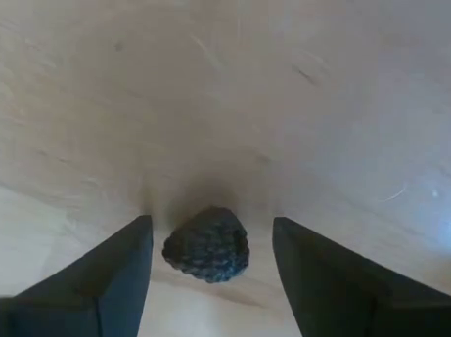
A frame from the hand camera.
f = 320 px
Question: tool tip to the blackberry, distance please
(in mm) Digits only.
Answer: 10

